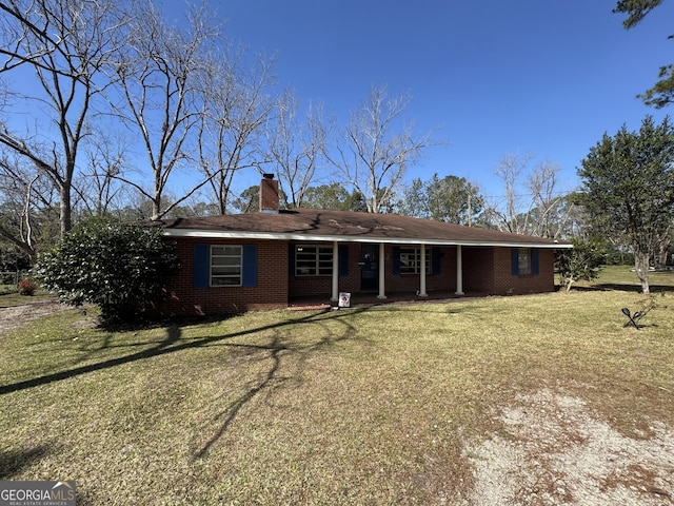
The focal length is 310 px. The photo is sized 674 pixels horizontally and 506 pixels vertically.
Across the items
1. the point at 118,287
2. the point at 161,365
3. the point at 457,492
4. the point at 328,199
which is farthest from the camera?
the point at 328,199

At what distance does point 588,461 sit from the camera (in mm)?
2514

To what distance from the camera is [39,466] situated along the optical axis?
2.46 meters

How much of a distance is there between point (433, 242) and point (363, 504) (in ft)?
31.0

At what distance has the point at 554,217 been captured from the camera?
146ft

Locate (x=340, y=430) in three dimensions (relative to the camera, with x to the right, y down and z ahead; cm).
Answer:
(4, 169, 295)

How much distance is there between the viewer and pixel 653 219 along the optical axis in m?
12.9

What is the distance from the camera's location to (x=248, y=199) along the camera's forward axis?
36.5 m

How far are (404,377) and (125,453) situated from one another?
3.14 metres

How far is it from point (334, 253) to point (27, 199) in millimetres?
19398

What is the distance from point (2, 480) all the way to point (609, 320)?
1051cm

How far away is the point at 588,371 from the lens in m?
4.41

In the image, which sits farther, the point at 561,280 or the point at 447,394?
the point at 561,280

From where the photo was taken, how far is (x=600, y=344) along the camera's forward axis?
5703 millimetres

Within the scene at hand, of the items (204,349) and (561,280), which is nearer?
(204,349)

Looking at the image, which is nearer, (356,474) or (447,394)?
(356,474)

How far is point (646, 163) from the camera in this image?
12.8 meters

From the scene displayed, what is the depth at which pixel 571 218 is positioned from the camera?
44.5 meters

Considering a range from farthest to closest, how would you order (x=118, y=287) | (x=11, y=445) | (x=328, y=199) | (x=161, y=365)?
(x=328, y=199), (x=118, y=287), (x=161, y=365), (x=11, y=445)

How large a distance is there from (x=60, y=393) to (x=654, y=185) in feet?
62.2

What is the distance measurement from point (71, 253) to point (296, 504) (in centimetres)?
727

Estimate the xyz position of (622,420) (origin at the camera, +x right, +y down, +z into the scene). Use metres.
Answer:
(2.88, 1.68, 3.12)

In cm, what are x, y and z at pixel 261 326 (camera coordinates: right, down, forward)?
(-175, 170, 720)
